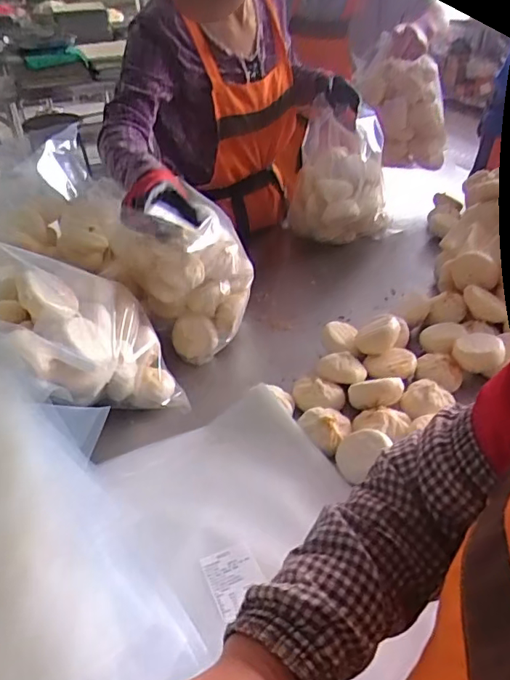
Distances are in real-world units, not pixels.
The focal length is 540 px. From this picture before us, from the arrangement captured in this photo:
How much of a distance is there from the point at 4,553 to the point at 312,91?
122.3 centimetres

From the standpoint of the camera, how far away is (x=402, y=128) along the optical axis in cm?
145.2

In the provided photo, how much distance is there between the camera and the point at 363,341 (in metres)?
0.906

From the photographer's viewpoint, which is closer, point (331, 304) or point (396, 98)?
point (331, 304)

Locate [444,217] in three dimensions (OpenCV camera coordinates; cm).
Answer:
(48.4, -31.2, 138.3)

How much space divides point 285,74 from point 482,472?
1.125 m

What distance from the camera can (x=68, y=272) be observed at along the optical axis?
0.762 meters

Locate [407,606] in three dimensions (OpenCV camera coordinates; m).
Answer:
(0.103, 0.179, 0.366)

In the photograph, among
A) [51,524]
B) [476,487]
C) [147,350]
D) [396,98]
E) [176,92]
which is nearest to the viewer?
[476,487]

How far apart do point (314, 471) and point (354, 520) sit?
377mm

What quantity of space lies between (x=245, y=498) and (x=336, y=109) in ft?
2.887

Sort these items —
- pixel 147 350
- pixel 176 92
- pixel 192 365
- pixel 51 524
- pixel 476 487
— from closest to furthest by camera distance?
pixel 476 487, pixel 51 524, pixel 147 350, pixel 192 365, pixel 176 92

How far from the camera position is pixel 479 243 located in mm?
1048

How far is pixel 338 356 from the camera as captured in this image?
0.876 meters

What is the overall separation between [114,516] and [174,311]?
1.628ft

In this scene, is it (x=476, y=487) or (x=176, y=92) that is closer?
(x=476, y=487)

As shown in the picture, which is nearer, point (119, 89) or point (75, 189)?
point (75, 189)

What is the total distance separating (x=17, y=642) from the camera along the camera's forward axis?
15.87 inches

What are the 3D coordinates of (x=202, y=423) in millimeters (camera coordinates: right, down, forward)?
(-83, 131, 857)

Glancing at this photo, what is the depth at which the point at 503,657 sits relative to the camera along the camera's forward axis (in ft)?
0.743

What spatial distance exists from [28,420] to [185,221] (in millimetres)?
374

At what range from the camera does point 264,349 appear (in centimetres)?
100.7

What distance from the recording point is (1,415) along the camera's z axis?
23.40 inches
